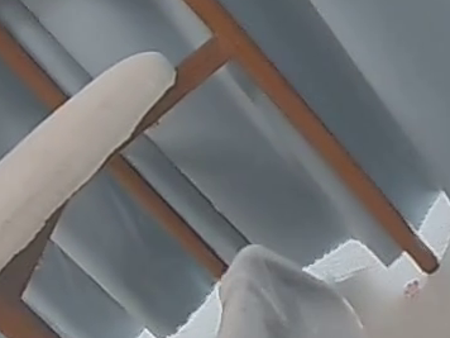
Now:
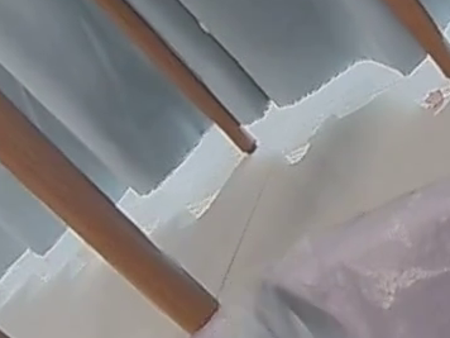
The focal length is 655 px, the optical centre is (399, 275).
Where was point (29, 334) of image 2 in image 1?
out of view
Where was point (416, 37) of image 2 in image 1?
[395, 239]
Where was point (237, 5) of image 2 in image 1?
[245, 193]
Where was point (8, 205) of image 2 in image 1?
hidden
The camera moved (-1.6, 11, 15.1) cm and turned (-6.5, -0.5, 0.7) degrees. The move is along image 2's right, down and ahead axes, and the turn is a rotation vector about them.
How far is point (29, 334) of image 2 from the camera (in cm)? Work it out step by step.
Same point in image 1: out of view, so can't triangulate
Depth: about 99.8 cm
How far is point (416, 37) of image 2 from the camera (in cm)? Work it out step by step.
Same point in image 1: (395, 239)
Lens distortion: too large to triangulate
Depth: about 66.3 cm
